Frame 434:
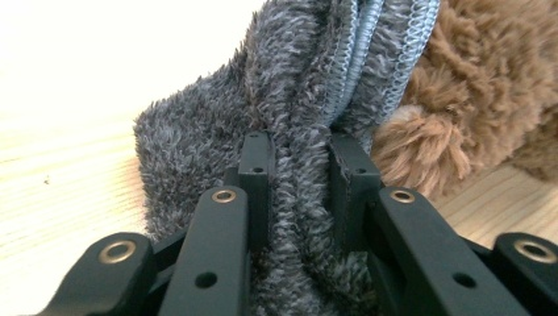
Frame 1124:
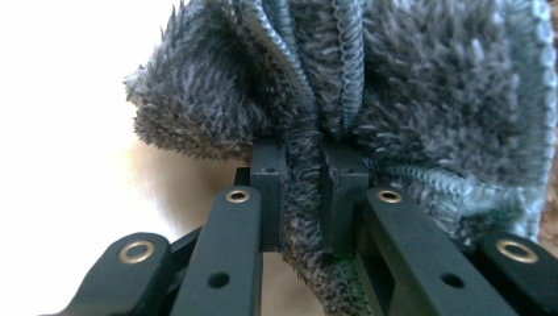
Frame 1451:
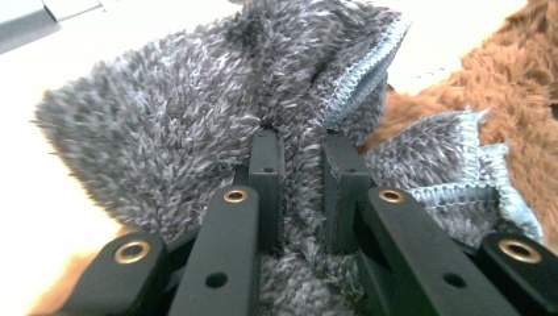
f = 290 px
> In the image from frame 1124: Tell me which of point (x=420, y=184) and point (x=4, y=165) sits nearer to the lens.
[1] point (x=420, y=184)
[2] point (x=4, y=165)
1
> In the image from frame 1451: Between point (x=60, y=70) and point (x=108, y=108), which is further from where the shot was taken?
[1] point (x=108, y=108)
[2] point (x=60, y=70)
2
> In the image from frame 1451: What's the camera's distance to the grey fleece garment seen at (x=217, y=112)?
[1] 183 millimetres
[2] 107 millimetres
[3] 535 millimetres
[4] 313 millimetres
2
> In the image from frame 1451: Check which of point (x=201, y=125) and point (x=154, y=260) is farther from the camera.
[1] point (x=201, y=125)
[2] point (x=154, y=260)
1
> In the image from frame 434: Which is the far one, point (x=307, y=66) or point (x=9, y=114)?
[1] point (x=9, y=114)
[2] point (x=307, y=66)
1
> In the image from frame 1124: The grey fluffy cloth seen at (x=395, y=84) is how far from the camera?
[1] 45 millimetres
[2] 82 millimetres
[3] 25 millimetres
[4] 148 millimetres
2
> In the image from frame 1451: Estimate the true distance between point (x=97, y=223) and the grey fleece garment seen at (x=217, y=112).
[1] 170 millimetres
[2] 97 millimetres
1
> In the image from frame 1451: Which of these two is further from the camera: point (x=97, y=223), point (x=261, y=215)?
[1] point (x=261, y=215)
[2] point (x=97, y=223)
2
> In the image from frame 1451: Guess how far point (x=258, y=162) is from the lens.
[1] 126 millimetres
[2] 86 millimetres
2
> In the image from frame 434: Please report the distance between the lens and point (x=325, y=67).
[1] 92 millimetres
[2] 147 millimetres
1
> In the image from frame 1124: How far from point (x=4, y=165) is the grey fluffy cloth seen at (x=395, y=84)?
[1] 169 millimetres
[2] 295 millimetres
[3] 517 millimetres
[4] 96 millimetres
1
